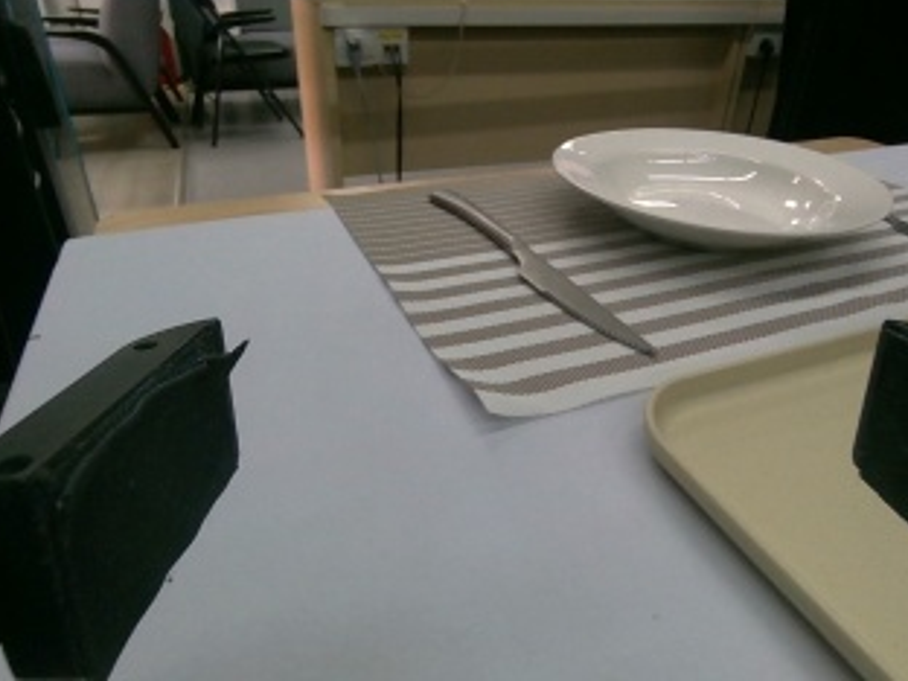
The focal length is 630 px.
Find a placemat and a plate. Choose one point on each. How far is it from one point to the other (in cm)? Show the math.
Placemat: at (729, 309), depth ≈ 33.1 cm
Plate: at (720, 190), depth ≈ 47.0 cm
Gap in the image plane ≈ 10.6 cm
Depth gap = 47.0 − 33.1 = 13.9 cm
Distance = √(gap in the image plane² + depth gap²) = √(10.6² + 13.9²) = 17.5 cm
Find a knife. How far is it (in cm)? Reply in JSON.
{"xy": [542, 277], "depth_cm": 34.8}
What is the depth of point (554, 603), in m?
0.178
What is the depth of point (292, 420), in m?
0.243
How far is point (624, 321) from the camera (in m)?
0.316
